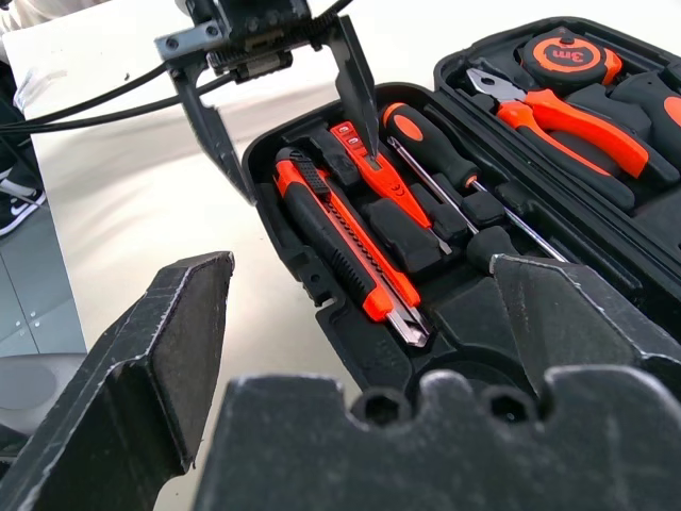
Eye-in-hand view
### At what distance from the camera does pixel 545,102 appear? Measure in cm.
Pixel 545,102 appears at a camera distance of 26.3 cm.

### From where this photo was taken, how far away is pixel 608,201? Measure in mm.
Looking through the camera, pixel 608,201 is about 216 mm away.

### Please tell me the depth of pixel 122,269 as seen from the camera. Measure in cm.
Pixel 122,269 has a depth from the camera of 26.0 cm.

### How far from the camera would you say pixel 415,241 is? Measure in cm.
Measured from the camera, pixel 415,241 is 22.2 cm away.

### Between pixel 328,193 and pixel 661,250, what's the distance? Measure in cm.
The distance from pixel 328,193 to pixel 661,250 is 16.8 cm.

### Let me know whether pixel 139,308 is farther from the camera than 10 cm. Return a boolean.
false

